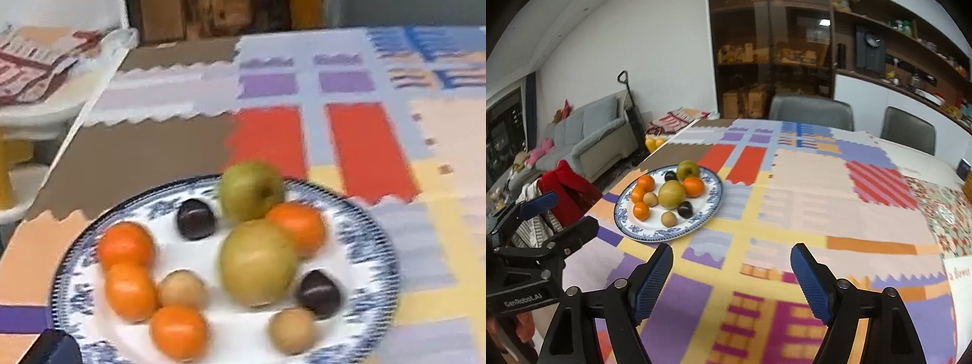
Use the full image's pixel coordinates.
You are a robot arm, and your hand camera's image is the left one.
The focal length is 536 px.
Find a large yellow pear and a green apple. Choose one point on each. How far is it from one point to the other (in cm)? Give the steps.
Large yellow pear: pixel (258, 263), depth ~ 29.4 cm
Green apple: pixel (251, 191), depth ~ 35.4 cm
Offset in the image plane ~ 4.0 cm
Depth offset = 35.4 - 29.4 = 6.0 cm
Straight-line distance = sqrt(offset in the image plane**2 + depth offset**2) = sqrt(4.0**2 + 6.0**2) = 7.2 cm
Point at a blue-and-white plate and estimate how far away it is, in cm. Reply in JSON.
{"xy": [363, 345], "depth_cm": 27.4}
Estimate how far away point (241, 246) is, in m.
0.30
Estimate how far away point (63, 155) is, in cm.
48.8
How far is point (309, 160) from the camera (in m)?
0.46
